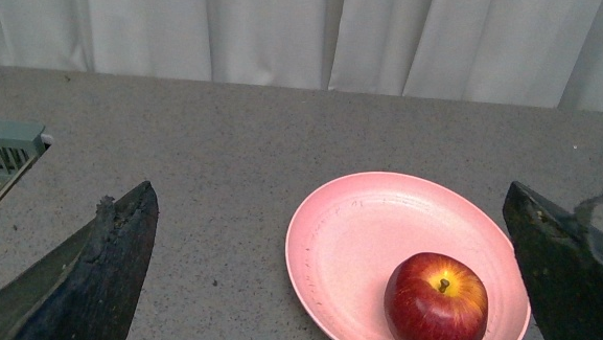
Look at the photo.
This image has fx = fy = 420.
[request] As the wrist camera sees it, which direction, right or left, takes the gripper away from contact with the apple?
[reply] left
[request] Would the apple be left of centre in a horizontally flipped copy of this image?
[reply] yes
